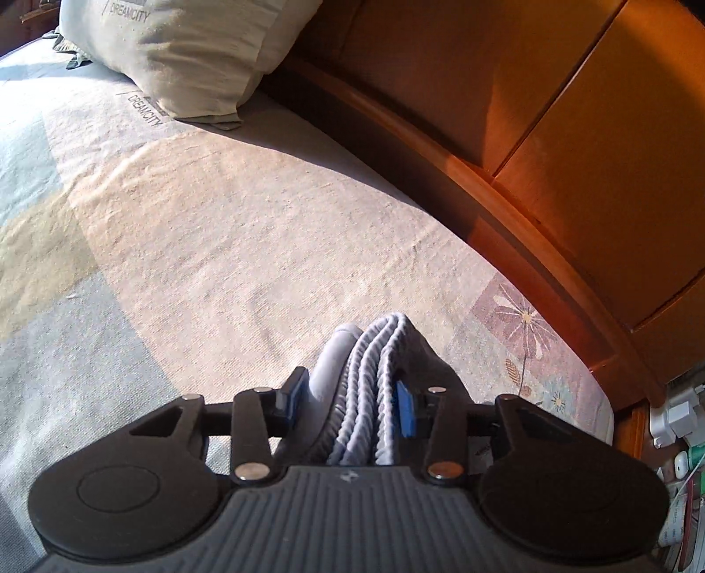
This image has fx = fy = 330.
1. How far into the scene is the pillow located at 185,53, counting from the camera? Reply in plain English.
The camera is 25.2 centimetres from the pillow located at 185,53.
2. Does the camera see the spot at pixel 424,191 from a shorter distance than the spot at pixel 269,559?
no
3. distance camera the sheet located at 212,230
Reply in plain English.
That's 26.4 centimetres.
4. How far back from the lens is the spot at pixel 558,249? Reply in plain English.
The camera is 31.3 centimetres from the spot at pixel 558,249.
5. What's the distance from my viewpoint to the wooden headboard located at 551,131? Reply in plain English.
That's 25.7 centimetres.
6. distance from camera to the spot at pixel 483,221? Reply in plain English.
Roughly 35.4 centimetres.
7. Let me know how far beyond the spot at pixel 512,87 the spot at pixel 599,411 sits along the viewing direction. Reply in plain English.
Around 6.4 centimetres, I think.
